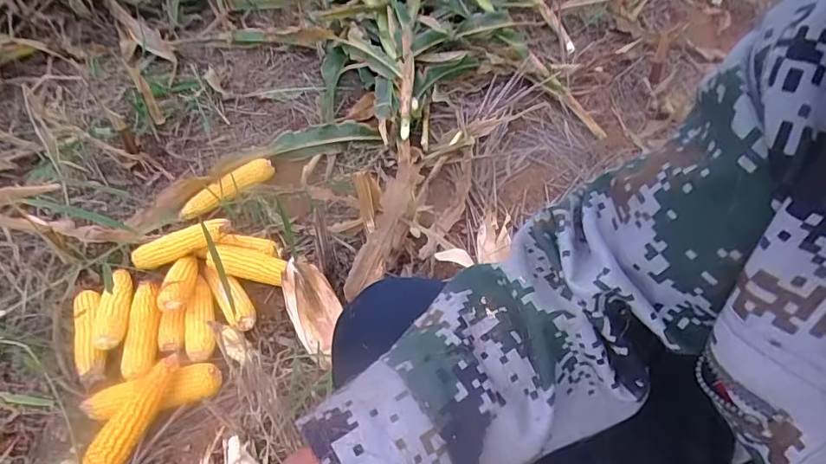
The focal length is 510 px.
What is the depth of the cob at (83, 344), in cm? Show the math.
Edges: (89, 289), (90, 384)
True size: about 17.3 cm
Apparent size = sqrt((90 - 89)^2 + (384 - 289)^2) = 95 px
Depth = focal length * true size / apparent size = 510 * 17.3 / 95 = 92.9 cm
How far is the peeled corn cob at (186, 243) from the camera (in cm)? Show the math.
Edges: (132, 263), (230, 222)
True size: about 21.4 cm
Apparent size = sqrt((230 - 132)^2 + (263 - 222)^2) = 106 px
Depth = focal length * true size / apparent size = 510 * 21.4 / 106 = 103.0 cm
